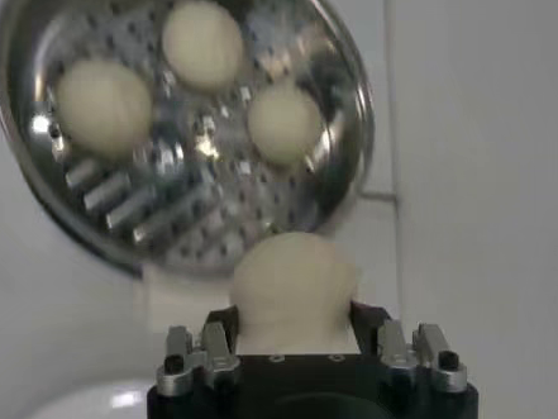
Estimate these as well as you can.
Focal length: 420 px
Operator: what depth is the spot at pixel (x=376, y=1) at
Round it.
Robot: Approximately 72cm.
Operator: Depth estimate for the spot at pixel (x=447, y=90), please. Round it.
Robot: Approximately 60cm.
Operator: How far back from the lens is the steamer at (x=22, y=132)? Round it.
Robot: Approximately 29cm.
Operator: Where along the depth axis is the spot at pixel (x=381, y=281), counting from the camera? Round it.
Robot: Approximately 60cm.
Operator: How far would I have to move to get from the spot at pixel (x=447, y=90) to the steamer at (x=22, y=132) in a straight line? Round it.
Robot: Approximately 53cm.
